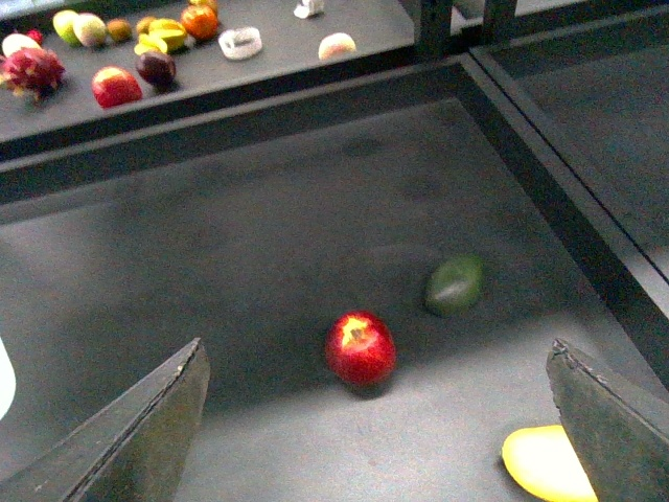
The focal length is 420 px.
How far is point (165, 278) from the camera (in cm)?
60.3
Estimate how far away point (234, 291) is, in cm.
57.0
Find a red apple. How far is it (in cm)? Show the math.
Pixel: (359, 344)
Edges: (360, 311), (360, 385)
Span in pixels = 385 − 311 = 74 px
Physical span ≈ 7.6 cm
Depth = focal length × physical span ÷ span in pixels = 420 × 7.6 ÷ 74 = 43.1 cm
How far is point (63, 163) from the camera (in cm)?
73.4
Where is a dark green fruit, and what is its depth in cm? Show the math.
Pixel: (454, 290)
Edges: (454, 257), (454, 312)
Span in pixels = 312 − 257 = 55 px
Physical span ≈ 6.3 cm
Depth = focal length × physical span ÷ span in pixels = 420 × 6.3 ÷ 55 = 48.1 cm
